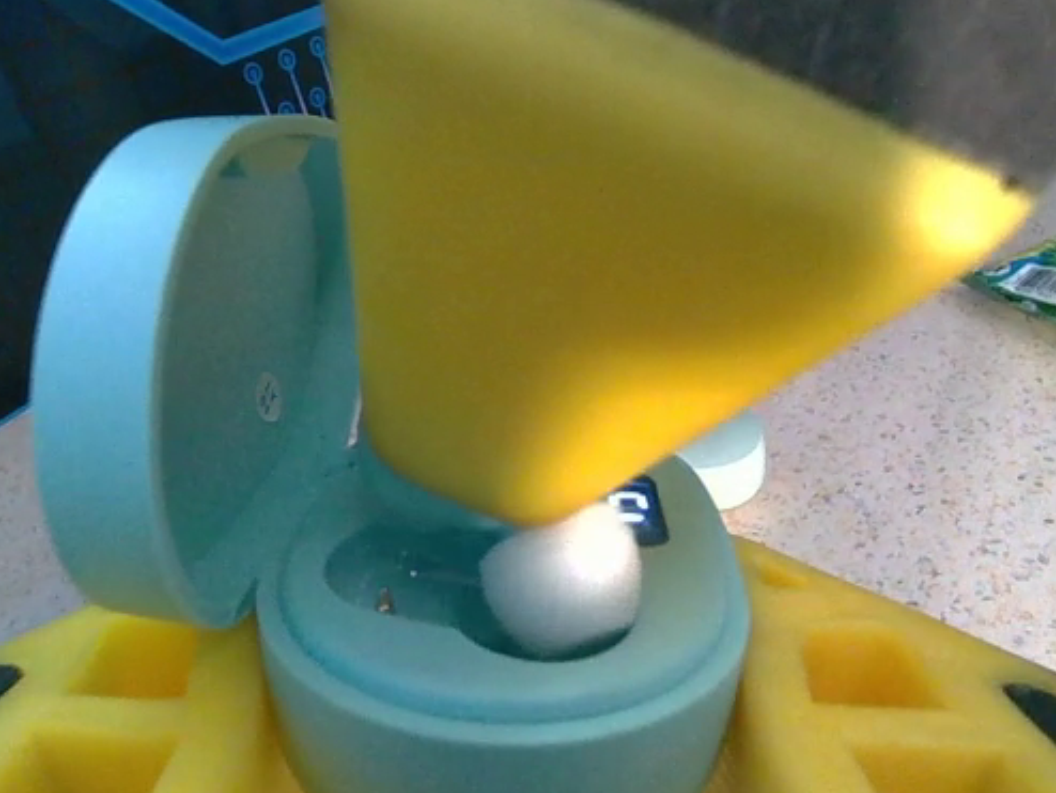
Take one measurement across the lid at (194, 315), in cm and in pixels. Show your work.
Physical span ≈ 3.5 cm
Opposite edges: (194, 120), (194, 620)
Apparent span = 620 − 120 = 500 px
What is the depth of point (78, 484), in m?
0.049
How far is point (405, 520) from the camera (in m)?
0.067
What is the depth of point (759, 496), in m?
0.308
